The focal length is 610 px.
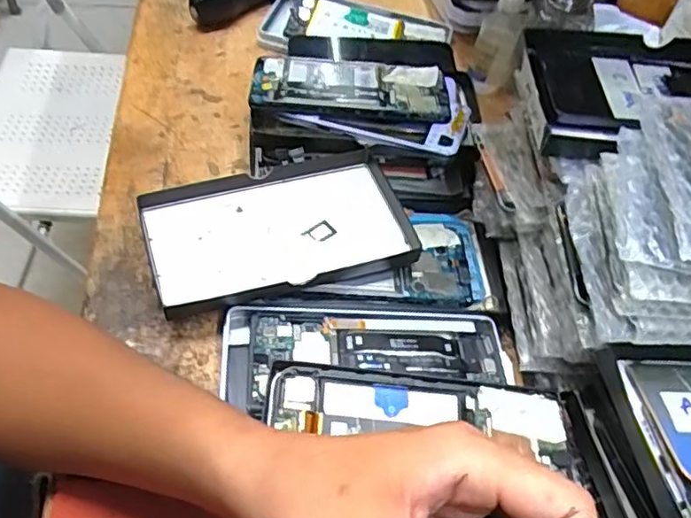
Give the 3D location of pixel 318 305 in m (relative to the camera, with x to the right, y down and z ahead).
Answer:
(-0.019, 0.031, 0.404)

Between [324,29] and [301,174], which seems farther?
[324,29]

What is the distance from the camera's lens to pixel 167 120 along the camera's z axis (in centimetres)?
50.7

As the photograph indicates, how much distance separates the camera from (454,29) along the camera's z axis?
630 mm

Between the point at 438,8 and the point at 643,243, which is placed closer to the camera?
the point at 643,243

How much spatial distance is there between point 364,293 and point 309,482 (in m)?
0.207

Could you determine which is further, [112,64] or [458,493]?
[112,64]

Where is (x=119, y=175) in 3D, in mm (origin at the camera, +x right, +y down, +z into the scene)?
(-175, -64, 462)

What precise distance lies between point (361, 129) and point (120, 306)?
0.220m

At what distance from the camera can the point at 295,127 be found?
468 mm

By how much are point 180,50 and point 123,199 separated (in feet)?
0.628

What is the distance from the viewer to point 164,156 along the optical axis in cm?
48.2

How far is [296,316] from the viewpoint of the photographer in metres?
0.396

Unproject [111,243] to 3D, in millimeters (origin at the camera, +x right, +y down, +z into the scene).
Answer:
(-167, -11, 423)

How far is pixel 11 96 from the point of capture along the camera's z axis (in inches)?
35.45

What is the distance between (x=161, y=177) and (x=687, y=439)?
15.02 inches

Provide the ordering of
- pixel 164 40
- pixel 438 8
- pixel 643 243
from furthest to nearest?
pixel 438 8 > pixel 164 40 > pixel 643 243

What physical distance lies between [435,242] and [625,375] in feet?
0.529

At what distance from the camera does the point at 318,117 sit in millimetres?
469

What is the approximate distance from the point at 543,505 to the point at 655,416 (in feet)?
0.419

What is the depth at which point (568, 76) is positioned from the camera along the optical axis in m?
0.398

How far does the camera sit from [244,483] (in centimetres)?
22.7

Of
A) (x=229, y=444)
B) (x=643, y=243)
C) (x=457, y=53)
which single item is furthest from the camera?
(x=457, y=53)
